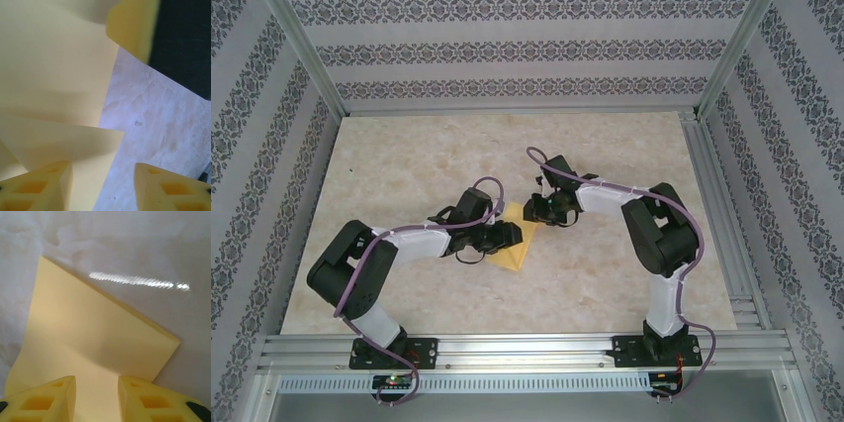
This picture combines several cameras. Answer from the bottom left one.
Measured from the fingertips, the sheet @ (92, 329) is 3.0 centimeters away.
